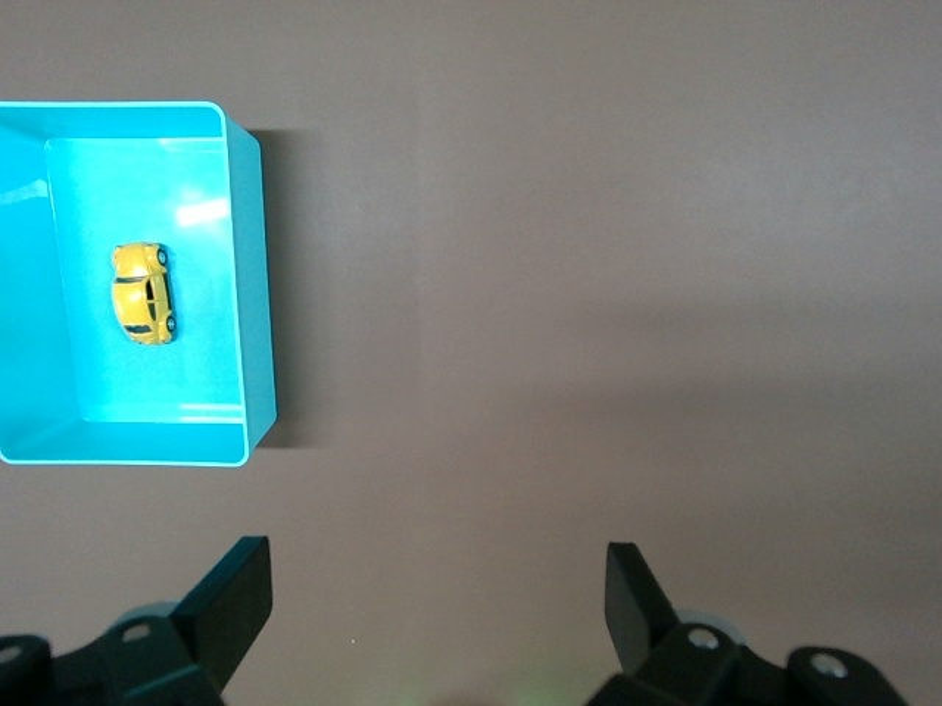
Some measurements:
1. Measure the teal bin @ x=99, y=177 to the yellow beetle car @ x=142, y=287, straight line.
5.1 in
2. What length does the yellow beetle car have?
4.0 in
